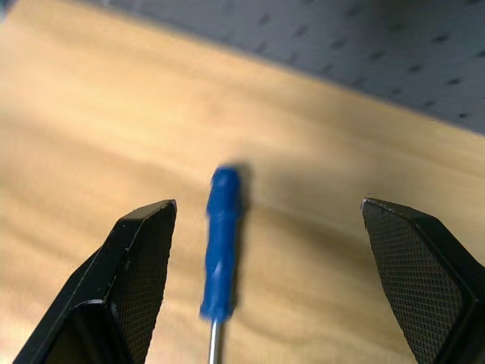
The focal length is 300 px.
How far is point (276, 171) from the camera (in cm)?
20.9
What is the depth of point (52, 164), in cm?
21.1
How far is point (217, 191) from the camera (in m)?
0.186
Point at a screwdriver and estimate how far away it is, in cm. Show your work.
Location: (221, 243)
Edges: (205, 264), (234, 266)
Span in pixels = sqrt((234 - 205)^2 + (266 - 264)^2) = 29 px
Actual span: about 1.8 cm
Depth = focal length * actual span / span in pixels = 300 * 1.8 / 29 = 18.6 cm
